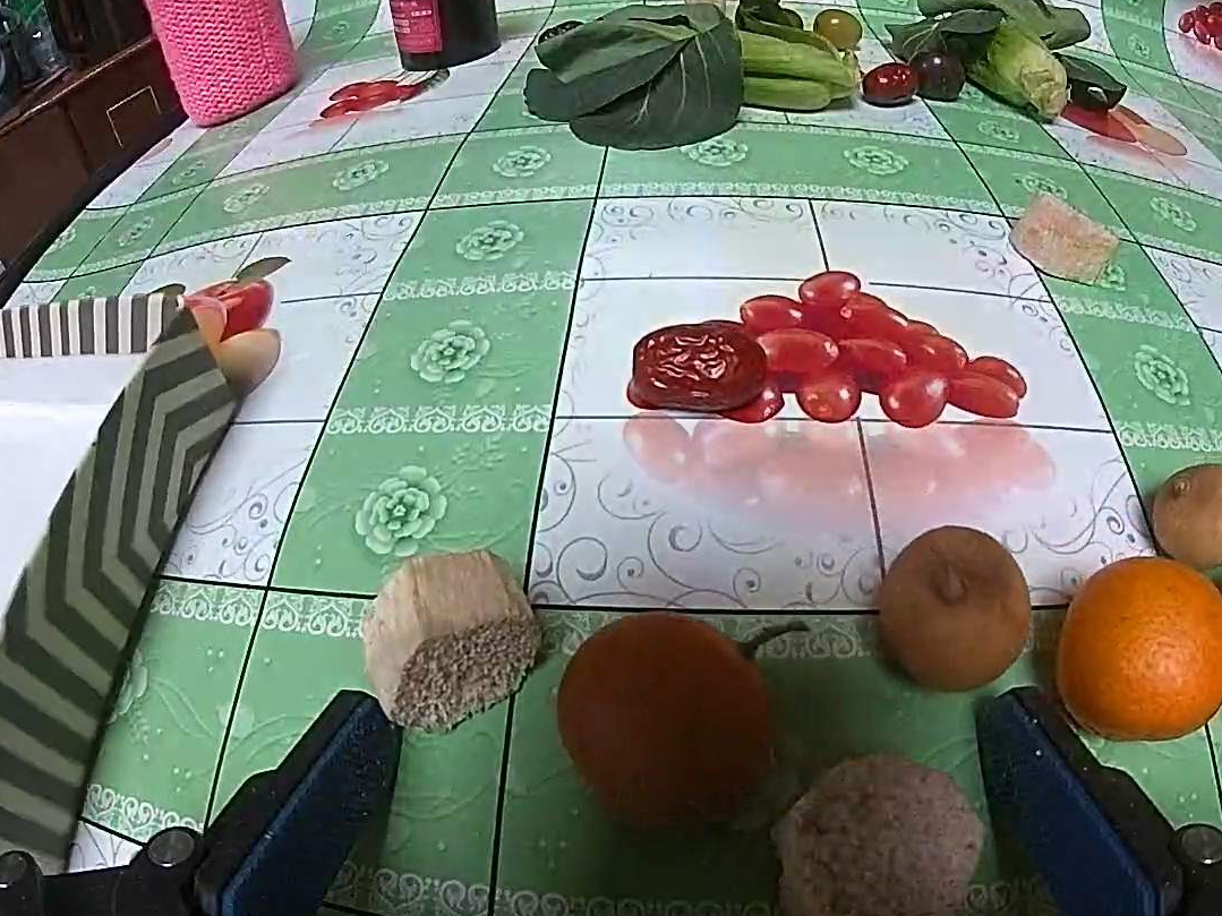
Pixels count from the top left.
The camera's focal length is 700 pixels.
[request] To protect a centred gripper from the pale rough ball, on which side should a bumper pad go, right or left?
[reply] right
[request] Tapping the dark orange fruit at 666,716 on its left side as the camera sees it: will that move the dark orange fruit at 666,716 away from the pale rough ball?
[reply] no
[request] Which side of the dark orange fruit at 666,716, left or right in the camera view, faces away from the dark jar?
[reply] right
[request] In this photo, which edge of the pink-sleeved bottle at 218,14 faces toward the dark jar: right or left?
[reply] right
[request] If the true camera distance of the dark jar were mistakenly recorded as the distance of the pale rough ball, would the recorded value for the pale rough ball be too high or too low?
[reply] too high
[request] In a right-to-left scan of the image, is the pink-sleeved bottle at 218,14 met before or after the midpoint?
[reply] after
